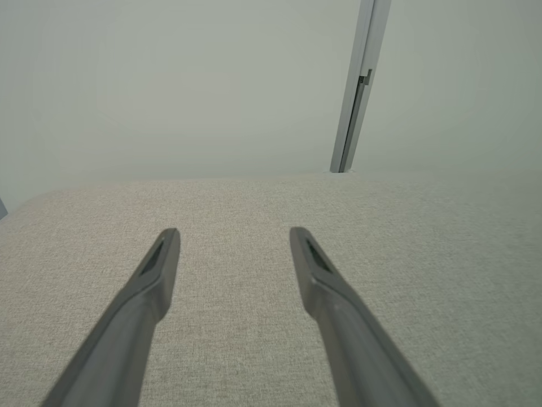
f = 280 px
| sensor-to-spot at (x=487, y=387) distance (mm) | 197 |
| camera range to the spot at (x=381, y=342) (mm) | 63 |
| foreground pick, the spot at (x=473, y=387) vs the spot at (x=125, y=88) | spot at (x=473, y=387) |
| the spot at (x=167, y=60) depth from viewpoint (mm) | 611 |
